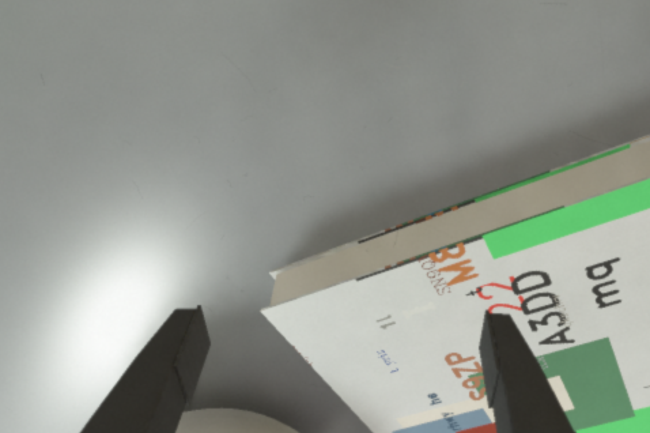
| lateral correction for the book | right |
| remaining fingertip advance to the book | 1.1 in |
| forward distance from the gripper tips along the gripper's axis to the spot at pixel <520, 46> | 1.7 in |
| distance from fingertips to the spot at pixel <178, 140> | 2.8 in |
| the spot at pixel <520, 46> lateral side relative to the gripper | right |
